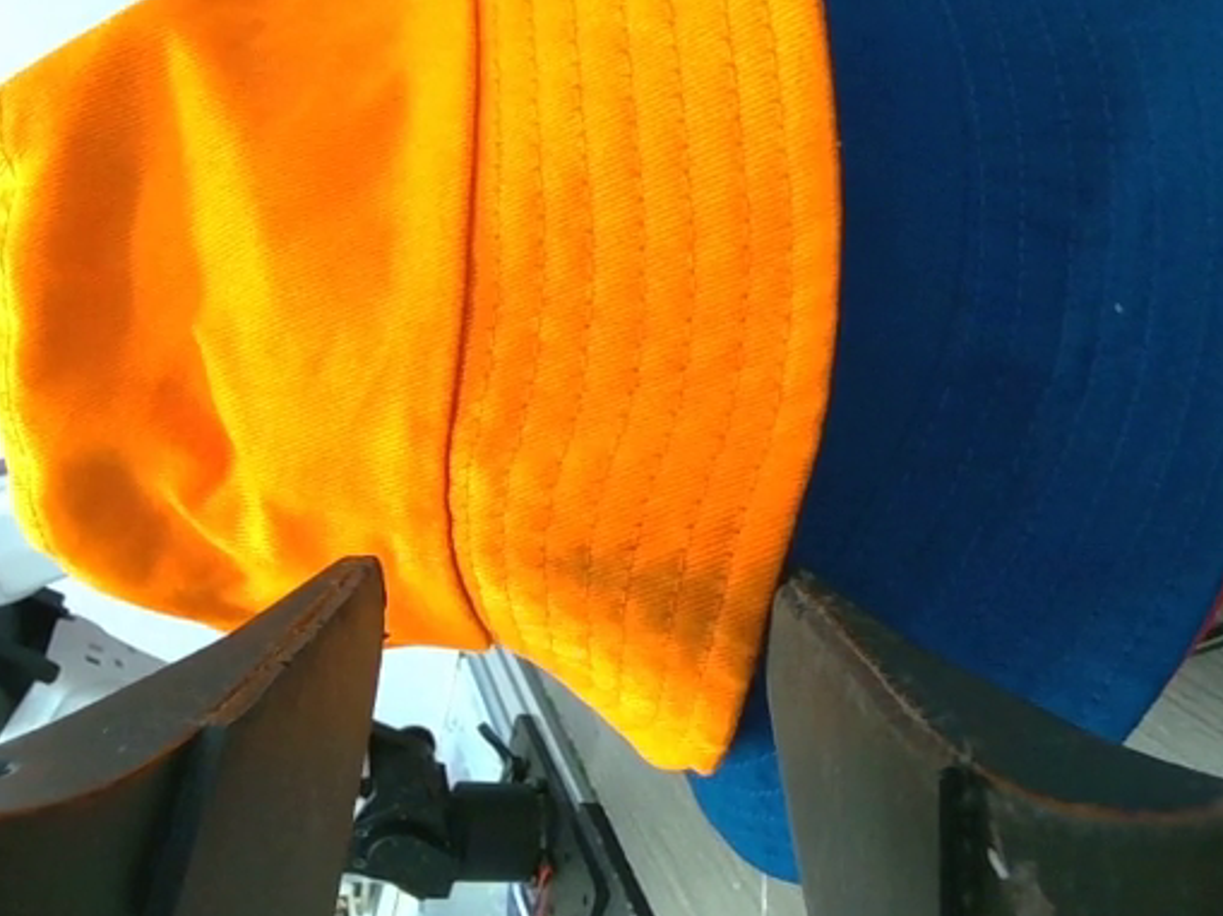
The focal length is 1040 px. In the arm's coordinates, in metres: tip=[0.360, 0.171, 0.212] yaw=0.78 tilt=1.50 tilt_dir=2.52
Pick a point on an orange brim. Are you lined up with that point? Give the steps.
Orange brim: at (642, 585)
Where the gripper would land if lowered straight down: (617, 583)
Gap right in the image: about 0.000 m
Gap up in the image: about 0.000 m
Image right, in the arm's axes = (cos(yaw), sin(yaw)) = (cos(0.78), sin(0.78)) = (0.711, 0.703)
Image up, in the arm's axes = (-sin(yaw), cos(yaw)) = (-0.703, 0.711)
Move = gap right * image right + gap up * image up = 0.000 * (0.711, 0.703) + 0.000 * (-0.703, 0.711) = (0.000, 0.000) m
Target = tip + move = (0.360, 0.171) + (0.000, 0.000) = (0.360, 0.171) m
Length of the move = sqrt(0.000^2 + 0.000^2) = 0.000 m
Lined up (within 0.02 m)? 0.000 < 0.02, so yes
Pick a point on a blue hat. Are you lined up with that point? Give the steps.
Blue hat: at (1051, 294)
Where the gripper would land if lowered straight down: (617, 583)
Gap right in the image: about 0.042 m
Gap up in the image: about 0.040 m
Image right, in the arm's axes = (cos(yaw), sin(yaw)) = (cos(0.78), sin(0.78)) = (0.711, 0.703)
Image up, in the arm's axes = (-sin(yaw), cos(yaw)) = (-0.703, 0.711)
Move = gap right * image right + gap up * image up = 0.042 * (0.711, 0.703) + 0.040 * (-0.703, 0.711) = (0.002, 0.058) m
Target = tip + move = (0.360, 0.171) + (0.002, 0.058) = (0.362, 0.229) m
Length of the move = sqrt(0.002^2 + 0.058^2) = 0.058 m
Lined up (within 0.02 m)? 0.058 >= 0.02, so no
